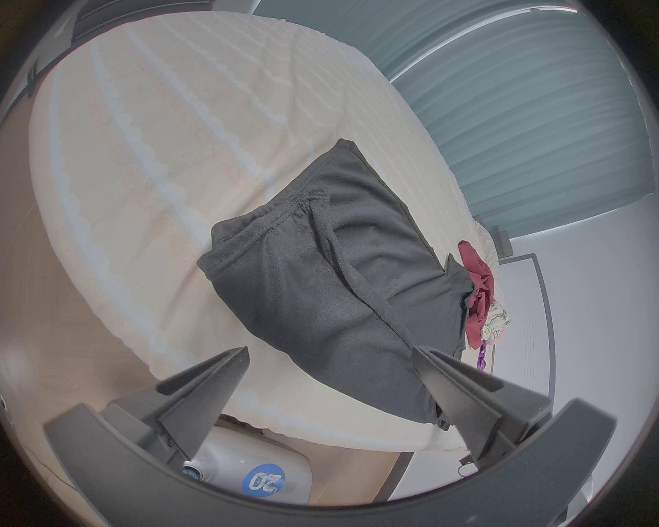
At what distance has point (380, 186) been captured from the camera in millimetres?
267

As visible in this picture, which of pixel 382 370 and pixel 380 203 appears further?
pixel 380 203

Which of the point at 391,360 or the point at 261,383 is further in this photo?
the point at 391,360

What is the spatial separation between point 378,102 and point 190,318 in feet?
2.30

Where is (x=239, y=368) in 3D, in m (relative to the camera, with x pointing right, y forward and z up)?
(-0.047, 0.080, -0.055)

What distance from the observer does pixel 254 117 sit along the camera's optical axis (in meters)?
0.16

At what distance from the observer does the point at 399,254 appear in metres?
0.27

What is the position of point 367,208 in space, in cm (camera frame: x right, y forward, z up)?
(5.3, 23.4, 7.5)

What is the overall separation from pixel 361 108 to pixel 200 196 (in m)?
0.43

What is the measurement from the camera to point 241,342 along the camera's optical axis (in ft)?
0.40

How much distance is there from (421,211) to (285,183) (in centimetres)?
34.7

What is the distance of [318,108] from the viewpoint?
23.8cm

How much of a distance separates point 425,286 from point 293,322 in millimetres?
271

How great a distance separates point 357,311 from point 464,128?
5.377ft

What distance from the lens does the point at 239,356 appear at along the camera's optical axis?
0.08 m

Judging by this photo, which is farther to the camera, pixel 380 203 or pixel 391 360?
pixel 380 203

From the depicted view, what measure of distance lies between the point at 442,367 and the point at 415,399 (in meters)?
0.27

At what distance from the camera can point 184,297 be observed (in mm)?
104

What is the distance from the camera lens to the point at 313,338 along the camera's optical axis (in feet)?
0.49

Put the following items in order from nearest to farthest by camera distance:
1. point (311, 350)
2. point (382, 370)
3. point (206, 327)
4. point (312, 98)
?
point (206, 327) < point (311, 350) < point (382, 370) < point (312, 98)

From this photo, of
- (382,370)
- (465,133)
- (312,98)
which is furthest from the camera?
(465,133)

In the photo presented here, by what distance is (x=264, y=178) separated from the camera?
0.15 m

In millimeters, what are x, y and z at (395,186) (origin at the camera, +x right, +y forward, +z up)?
(133, 329, 154)
